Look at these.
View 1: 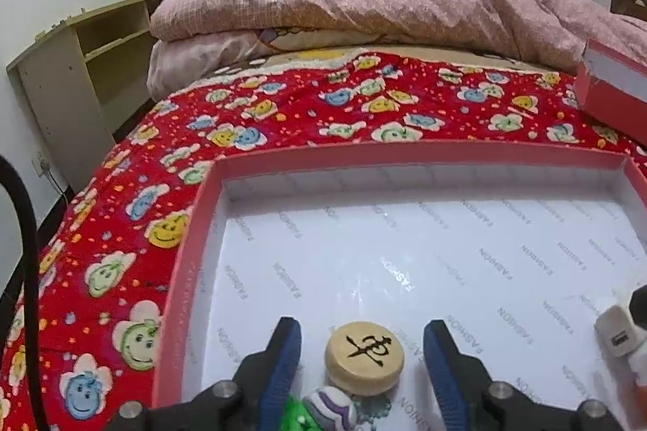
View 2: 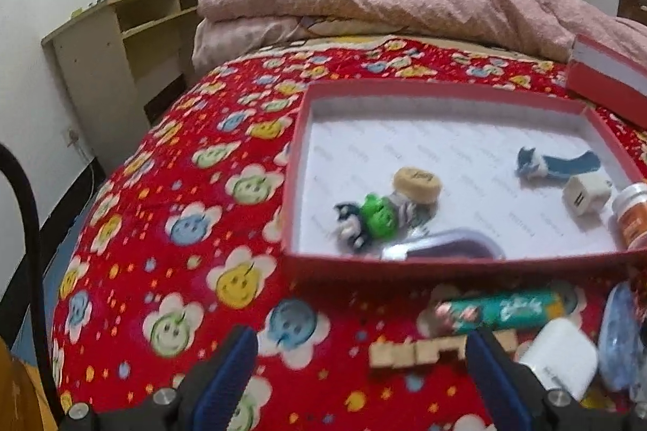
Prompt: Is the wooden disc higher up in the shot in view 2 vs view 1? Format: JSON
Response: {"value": "yes"}

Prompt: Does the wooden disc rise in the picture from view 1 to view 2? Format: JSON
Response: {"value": "yes"}

